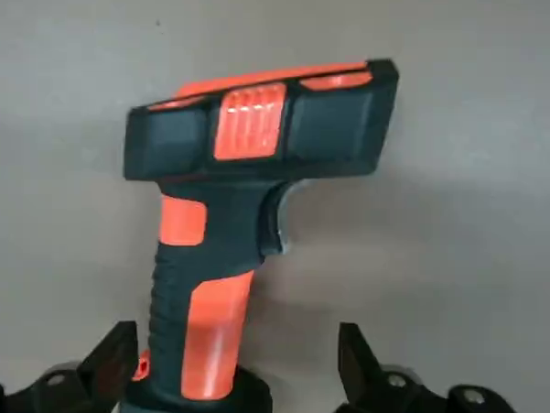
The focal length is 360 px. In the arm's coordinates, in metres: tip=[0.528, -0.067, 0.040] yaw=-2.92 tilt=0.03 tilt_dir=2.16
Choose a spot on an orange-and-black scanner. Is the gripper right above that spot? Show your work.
Orange-and-black scanner: at (225, 146)
Where the gripper would land: (240, 325)
Error right in the picture ≈ -0.003 m
Error up in the picture ≈ 0.078 m
Picture right, in the arm's axes = (cos(yaw), sin(yaw)) = (cos(-2.92), sin(-2.92)) = (-0.976, -0.220)
Picture up, in the arm's axes = (-sin(yaw), cos(yaw)) = (0.220, -0.976)
Move = error right × picture right + error up × picture up = -0.003 × (-0.976, -0.220) + 0.078 × (0.220, -0.976) = (0.020, -0.075) m
New position = tip + move = (0.528, -0.067) + (0.020, -0.075) = (0.548, -0.142) m
Length of the move = √(0.020² + (-0.075)²) = 0.078 m
Lined up (within 0.02 m)? 0.078 ≥ 0.02, so no
